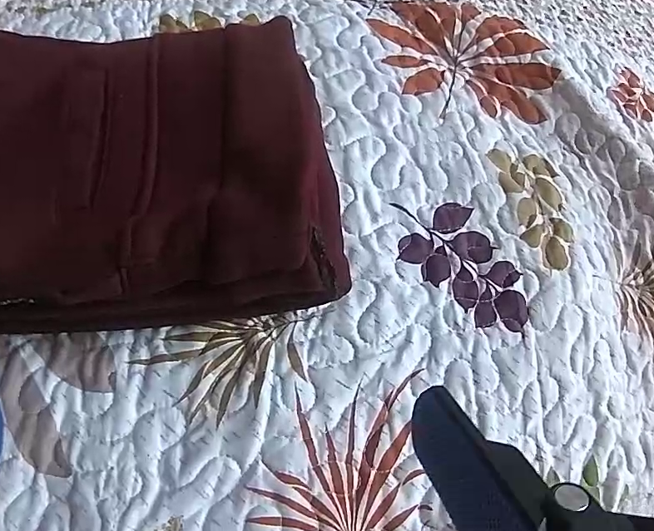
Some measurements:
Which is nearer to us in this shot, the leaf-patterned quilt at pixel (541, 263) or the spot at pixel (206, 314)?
the spot at pixel (206, 314)
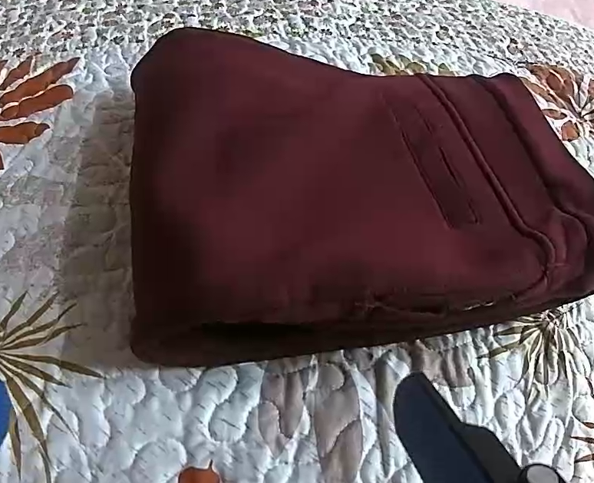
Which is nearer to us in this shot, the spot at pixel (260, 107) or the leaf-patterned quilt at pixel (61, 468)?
the leaf-patterned quilt at pixel (61, 468)
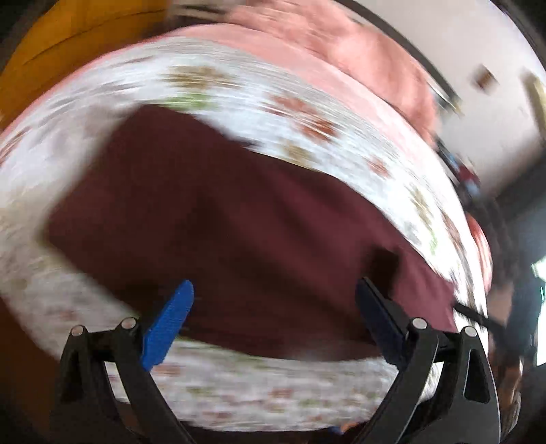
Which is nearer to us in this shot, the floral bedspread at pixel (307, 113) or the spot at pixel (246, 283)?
the spot at pixel (246, 283)
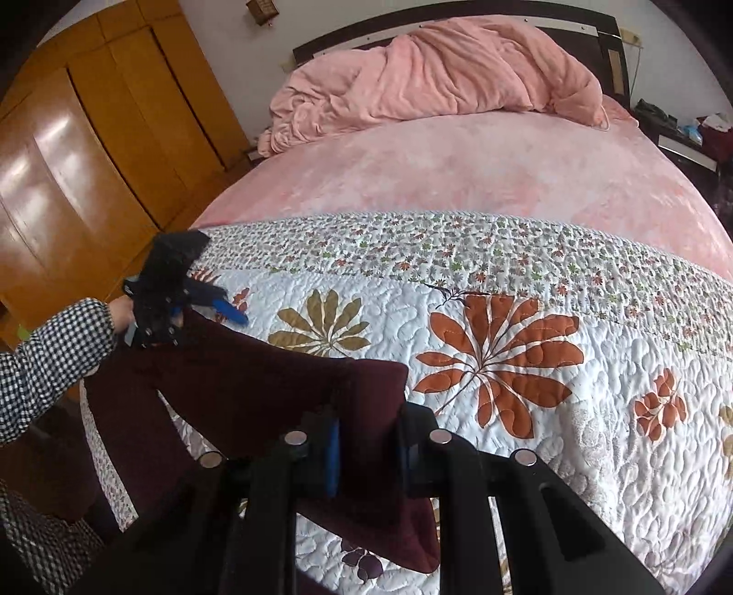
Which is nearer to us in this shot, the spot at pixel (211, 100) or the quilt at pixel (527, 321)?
the quilt at pixel (527, 321)
